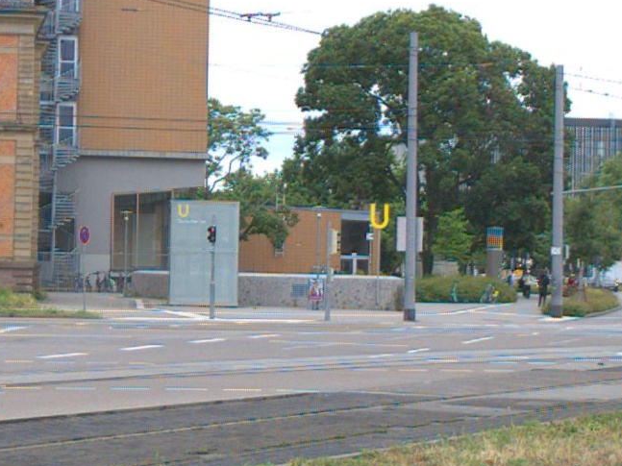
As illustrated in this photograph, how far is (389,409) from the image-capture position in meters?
17.0

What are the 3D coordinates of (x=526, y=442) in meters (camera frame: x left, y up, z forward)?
(-1.69, -1.59, 12.71)

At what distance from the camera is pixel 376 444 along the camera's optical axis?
12338mm

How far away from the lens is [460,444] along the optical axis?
12.8 meters

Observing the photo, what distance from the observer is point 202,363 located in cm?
2517

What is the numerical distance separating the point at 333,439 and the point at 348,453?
7.28 ft

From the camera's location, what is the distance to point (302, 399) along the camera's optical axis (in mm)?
18066

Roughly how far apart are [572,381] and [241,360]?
6.01 m

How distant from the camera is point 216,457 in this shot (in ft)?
39.2

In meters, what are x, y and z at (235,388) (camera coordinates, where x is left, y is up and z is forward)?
(0.96, -1.87, 19.64)

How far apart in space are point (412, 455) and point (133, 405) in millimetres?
4726

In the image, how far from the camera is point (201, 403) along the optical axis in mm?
16942

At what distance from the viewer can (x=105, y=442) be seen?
12.8 metres

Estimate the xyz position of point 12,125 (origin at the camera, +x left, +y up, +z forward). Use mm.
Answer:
(11534, 3996, 59361)

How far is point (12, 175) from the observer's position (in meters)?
59.5
